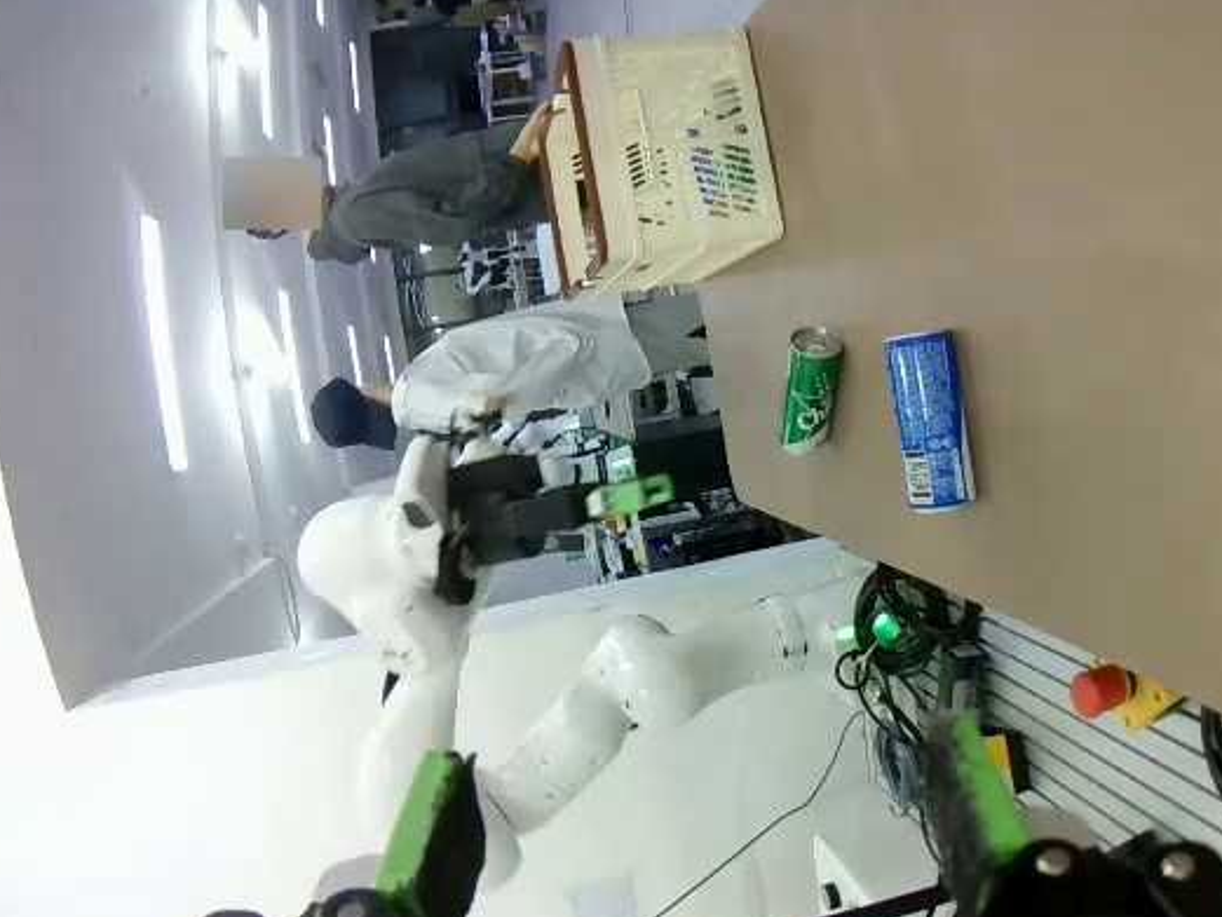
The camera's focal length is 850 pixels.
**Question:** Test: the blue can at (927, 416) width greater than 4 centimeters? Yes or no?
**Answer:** yes

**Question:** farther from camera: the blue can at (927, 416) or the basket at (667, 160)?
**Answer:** I'd go with the basket.

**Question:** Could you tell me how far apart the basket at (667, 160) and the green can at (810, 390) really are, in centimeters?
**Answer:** My estimate is 29.1 centimeters.

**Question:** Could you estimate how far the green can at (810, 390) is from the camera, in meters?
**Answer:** 0.830 meters.

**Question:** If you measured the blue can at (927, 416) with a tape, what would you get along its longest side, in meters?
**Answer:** 0.133 meters.

